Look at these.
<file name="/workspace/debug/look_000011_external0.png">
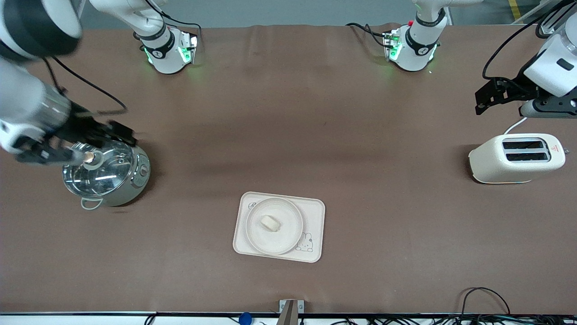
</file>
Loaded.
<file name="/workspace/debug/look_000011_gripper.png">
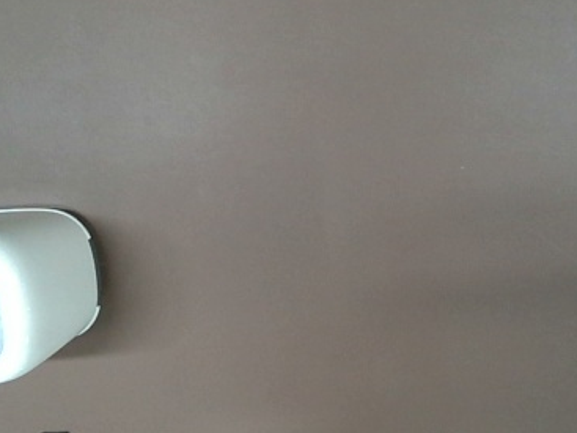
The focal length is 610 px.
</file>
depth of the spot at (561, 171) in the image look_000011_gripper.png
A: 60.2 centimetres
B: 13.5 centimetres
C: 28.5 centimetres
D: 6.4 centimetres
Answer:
A
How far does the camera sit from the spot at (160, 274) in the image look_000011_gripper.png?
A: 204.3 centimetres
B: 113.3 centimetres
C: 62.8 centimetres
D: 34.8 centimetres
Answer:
C
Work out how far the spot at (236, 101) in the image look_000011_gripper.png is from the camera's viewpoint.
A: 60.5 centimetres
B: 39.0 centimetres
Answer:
A
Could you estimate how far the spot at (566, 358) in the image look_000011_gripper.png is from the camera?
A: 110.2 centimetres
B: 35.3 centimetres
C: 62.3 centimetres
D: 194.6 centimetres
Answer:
C
